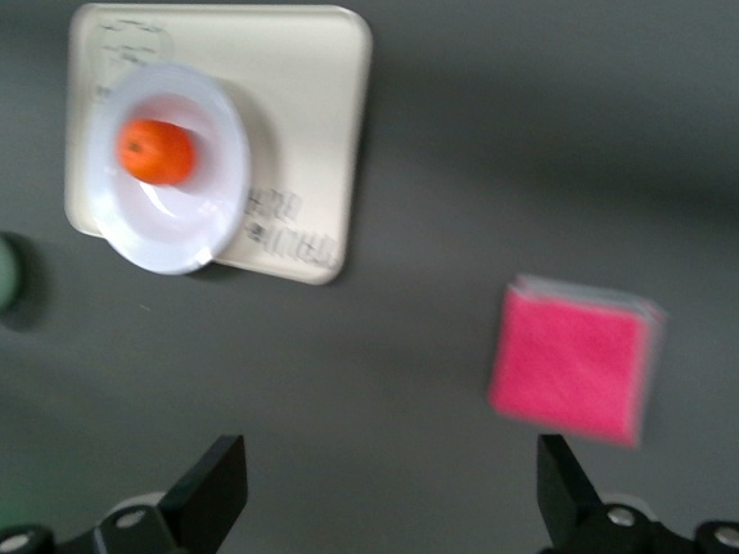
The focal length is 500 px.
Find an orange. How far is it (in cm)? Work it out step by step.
Position in the image: (156, 149)
Edge pixels: (156, 121), (156, 184)
Size in pixels = 184 - 121 = 63 px
True size ≈ 6.4 cm
Distance from the camera = focal length × true size / size in pixels = 500 × 6.4 / 63 = 50.8 cm
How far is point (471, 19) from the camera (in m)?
0.440
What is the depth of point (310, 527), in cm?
54.8
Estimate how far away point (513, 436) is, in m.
0.463
